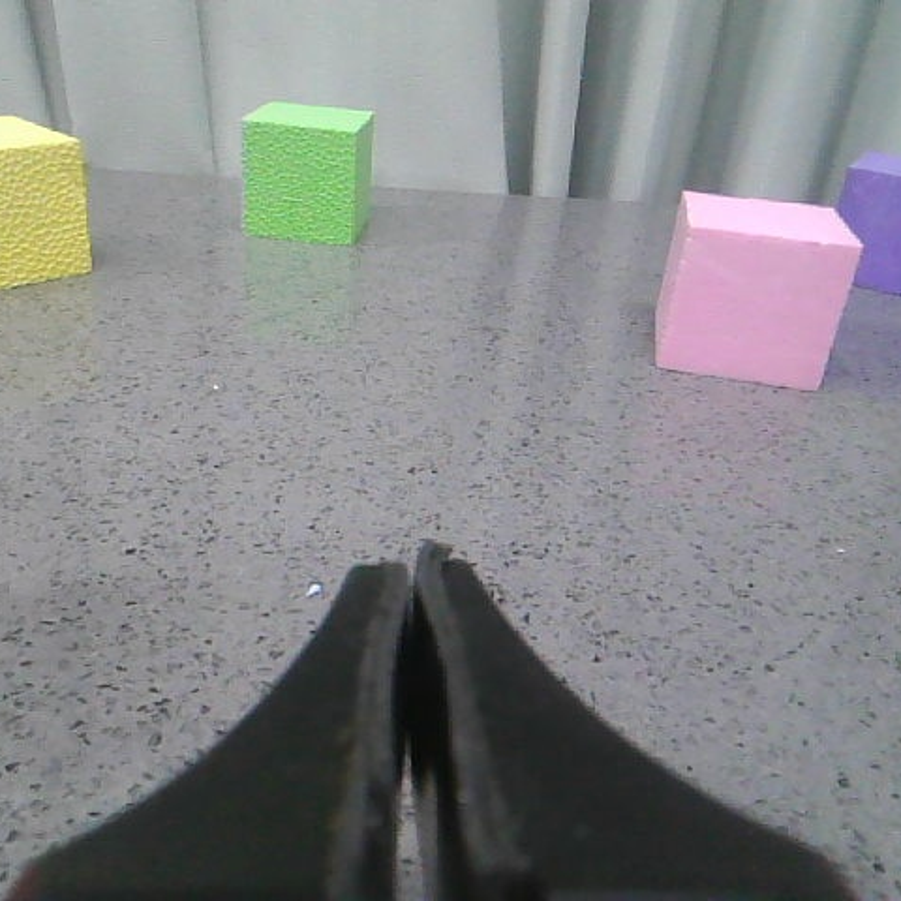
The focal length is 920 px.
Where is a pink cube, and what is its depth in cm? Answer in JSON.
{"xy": [759, 271], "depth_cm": 34.9}
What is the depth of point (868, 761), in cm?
19.5
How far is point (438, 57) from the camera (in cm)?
58.9
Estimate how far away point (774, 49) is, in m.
0.61
